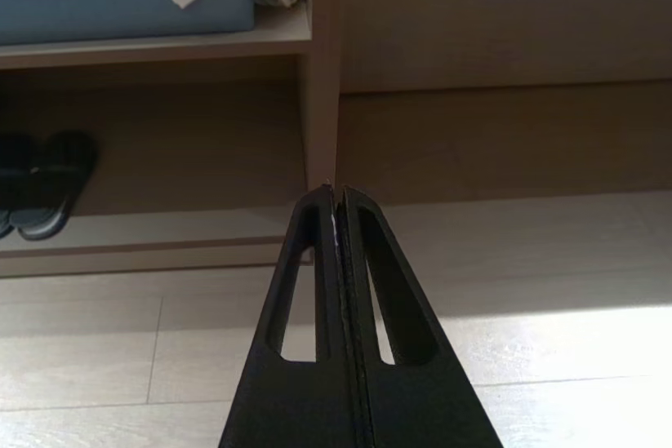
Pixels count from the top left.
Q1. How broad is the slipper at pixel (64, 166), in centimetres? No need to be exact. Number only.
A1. 10

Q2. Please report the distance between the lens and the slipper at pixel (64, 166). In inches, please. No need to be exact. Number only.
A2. 39

